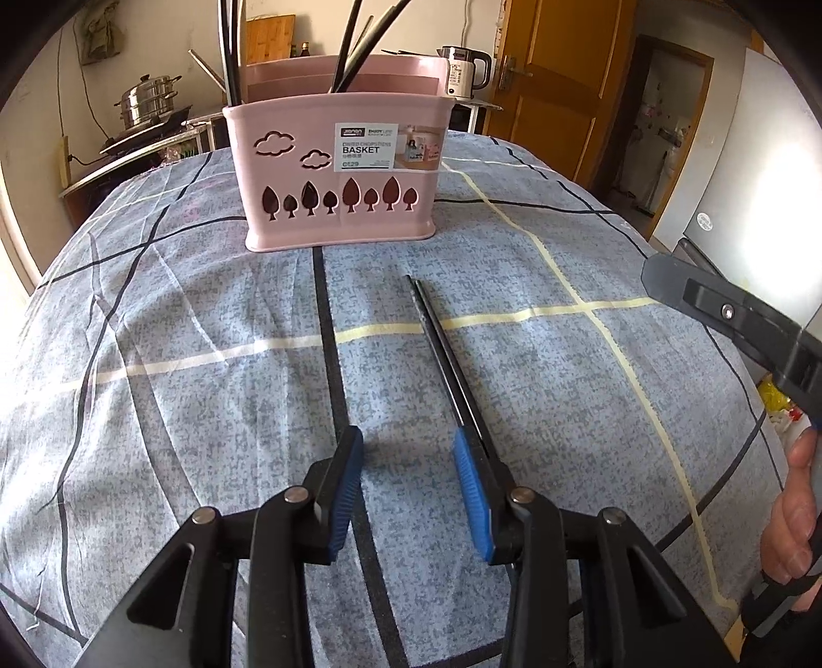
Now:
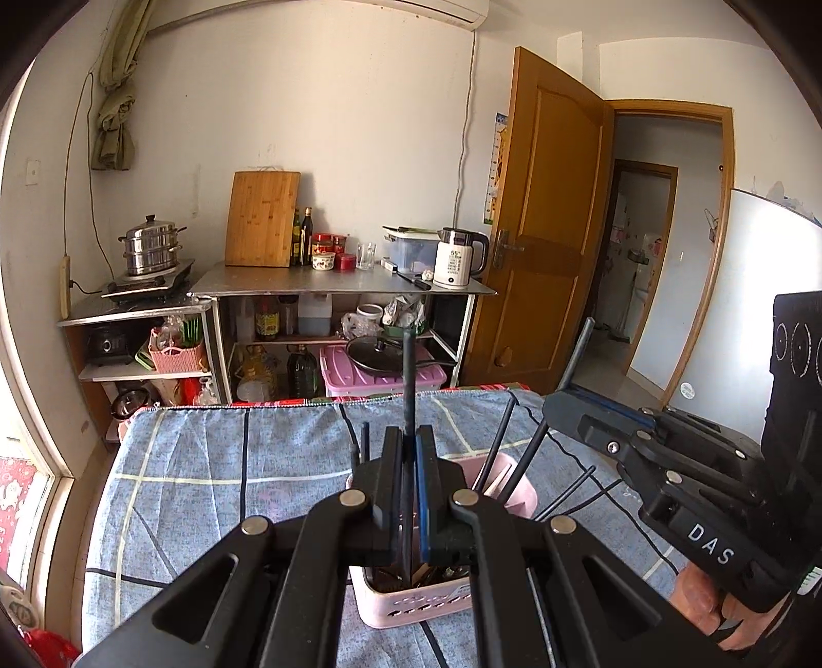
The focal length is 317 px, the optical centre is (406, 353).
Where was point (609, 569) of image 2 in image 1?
on the gripper
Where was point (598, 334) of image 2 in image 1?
[622, 198]
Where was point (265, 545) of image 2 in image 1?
on the gripper
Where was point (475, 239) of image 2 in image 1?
[477, 56]
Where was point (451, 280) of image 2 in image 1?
[451, 91]
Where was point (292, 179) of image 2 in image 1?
[287, 20]
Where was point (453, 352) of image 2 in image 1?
hidden
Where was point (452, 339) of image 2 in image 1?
hidden
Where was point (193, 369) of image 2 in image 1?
hidden
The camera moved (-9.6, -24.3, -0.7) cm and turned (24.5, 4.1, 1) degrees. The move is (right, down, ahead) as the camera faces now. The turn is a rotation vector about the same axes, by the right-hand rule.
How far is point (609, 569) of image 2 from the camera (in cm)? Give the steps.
Same point in image 1: it moves with the camera, so can't triangulate
Depth by eye ≈ 4.7 cm
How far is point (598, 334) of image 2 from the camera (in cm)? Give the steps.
Same point in image 1: (622, 198)
Lens distortion: too large to triangulate
Depth by eye ≈ 316.4 cm
